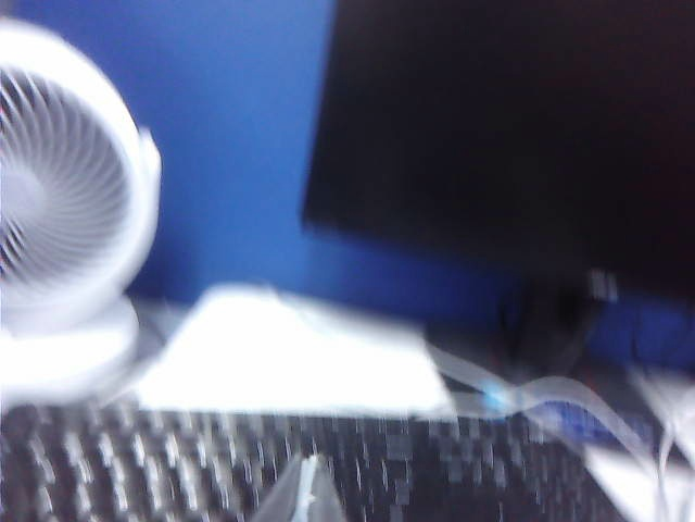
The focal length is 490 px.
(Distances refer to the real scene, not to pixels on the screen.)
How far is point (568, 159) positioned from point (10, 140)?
466 mm

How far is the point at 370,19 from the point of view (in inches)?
16.21

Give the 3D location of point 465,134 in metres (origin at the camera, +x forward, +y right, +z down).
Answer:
(0.440, 0.097, -0.114)

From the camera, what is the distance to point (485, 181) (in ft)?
1.487

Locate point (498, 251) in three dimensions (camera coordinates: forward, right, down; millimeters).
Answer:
(477, 138, -10)

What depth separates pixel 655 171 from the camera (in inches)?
17.65

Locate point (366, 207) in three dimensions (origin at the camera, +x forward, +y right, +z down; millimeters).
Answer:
(464, 9, -52)

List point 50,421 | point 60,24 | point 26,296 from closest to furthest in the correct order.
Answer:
1. point 50,421
2. point 26,296
3. point 60,24

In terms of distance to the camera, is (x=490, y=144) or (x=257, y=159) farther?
(x=257, y=159)

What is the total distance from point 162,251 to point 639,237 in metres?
0.536

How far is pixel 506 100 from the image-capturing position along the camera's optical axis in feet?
1.407

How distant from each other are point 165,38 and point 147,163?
7.54 inches

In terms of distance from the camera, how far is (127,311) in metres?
0.534

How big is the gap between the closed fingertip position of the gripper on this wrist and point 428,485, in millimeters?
291

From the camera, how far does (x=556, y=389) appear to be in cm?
53.4

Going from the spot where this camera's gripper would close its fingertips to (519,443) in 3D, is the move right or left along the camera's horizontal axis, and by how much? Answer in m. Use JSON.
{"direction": "right", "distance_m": 0.148}

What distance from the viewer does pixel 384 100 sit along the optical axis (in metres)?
0.432

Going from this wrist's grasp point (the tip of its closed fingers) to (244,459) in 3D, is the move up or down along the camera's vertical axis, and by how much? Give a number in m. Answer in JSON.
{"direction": "down", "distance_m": 0.096}

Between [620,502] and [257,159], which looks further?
[257,159]

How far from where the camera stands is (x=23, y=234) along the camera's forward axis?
41.6cm

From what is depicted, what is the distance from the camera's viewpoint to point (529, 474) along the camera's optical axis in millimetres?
388

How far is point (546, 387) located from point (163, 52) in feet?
1.802

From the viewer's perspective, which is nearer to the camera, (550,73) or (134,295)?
(550,73)

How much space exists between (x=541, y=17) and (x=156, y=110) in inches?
16.06

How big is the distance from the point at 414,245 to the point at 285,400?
187 mm

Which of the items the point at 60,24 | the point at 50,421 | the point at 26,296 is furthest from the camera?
the point at 60,24

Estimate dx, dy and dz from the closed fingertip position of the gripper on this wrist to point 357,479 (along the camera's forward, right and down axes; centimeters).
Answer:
(24.8, 1.0, 11.2)
